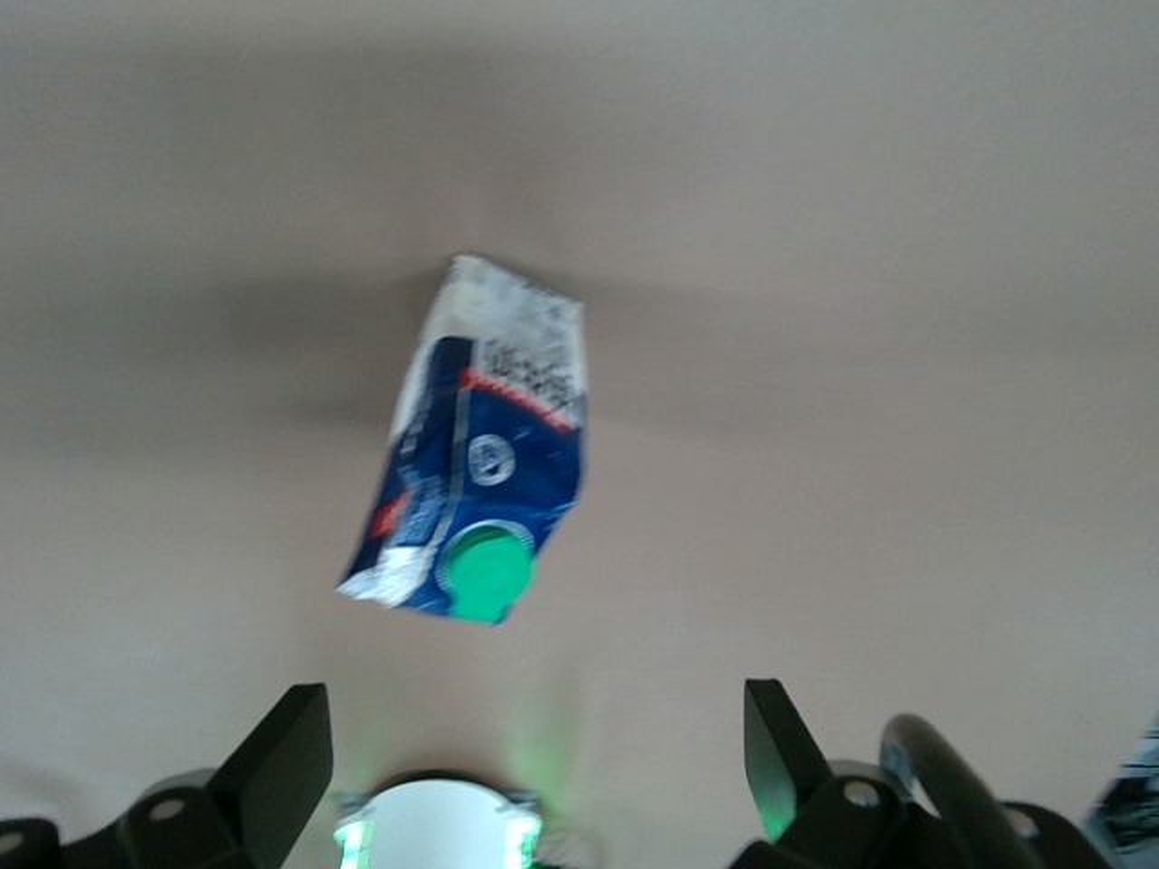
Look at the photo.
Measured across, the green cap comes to 0.030 m.
